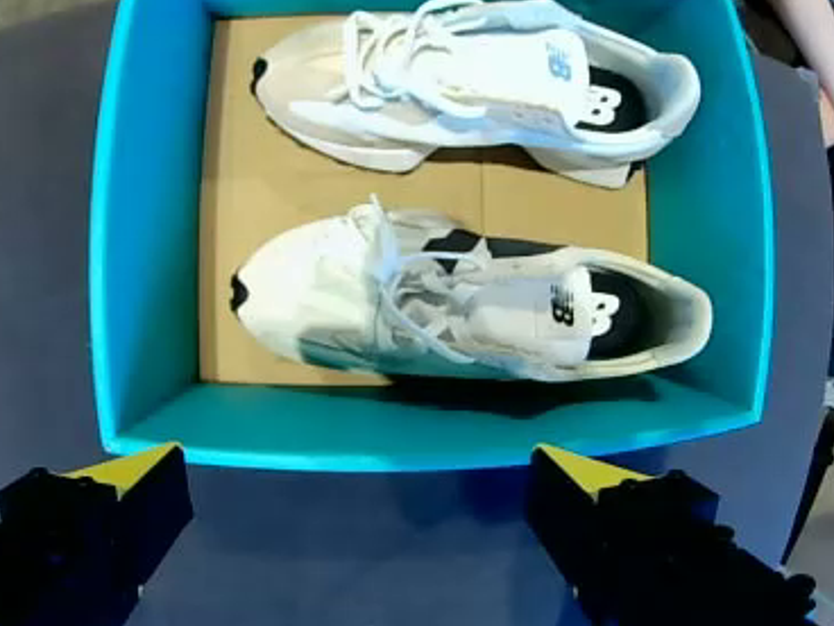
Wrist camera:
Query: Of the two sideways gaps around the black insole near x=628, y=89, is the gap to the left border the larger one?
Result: yes
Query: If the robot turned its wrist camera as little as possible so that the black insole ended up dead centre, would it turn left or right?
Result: right
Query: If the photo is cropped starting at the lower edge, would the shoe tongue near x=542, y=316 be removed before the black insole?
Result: yes
